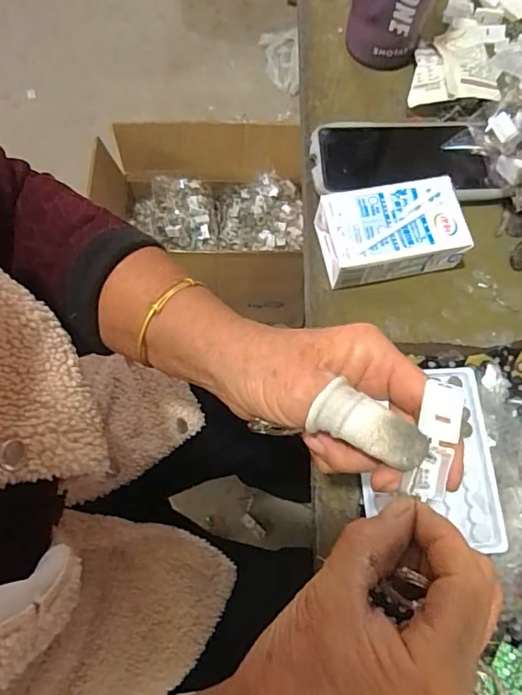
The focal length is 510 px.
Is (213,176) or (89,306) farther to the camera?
(213,176)

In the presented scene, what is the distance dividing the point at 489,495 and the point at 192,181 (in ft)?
2.749

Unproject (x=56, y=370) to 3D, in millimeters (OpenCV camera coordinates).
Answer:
(-121, 13, 300)

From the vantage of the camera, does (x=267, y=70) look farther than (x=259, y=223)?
Yes

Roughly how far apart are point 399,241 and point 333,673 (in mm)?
295

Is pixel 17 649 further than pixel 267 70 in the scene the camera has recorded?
No

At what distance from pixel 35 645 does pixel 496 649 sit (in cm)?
27.9

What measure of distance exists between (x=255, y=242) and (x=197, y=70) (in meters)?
0.660

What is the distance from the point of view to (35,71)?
4.714 ft

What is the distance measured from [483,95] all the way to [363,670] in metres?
0.471

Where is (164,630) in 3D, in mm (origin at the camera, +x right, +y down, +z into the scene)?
(-87, 255, 456)

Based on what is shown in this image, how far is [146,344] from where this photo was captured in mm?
307

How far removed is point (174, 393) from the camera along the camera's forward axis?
52.7 cm

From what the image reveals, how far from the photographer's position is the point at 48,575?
0.259 meters

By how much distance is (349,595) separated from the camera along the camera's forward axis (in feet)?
0.669

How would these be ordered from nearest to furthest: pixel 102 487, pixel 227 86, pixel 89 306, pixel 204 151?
1. pixel 89 306
2. pixel 102 487
3. pixel 204 151
4. pixel 227 86

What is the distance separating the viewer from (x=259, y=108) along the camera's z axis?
1359mm

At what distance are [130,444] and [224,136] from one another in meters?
0.715

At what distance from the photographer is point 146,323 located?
0.976 ft

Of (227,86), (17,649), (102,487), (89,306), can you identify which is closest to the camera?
(17,649)

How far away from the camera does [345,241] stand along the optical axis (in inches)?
15.37

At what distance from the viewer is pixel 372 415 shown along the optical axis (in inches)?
9.41

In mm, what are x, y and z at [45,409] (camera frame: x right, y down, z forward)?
(-123, 36, 290)
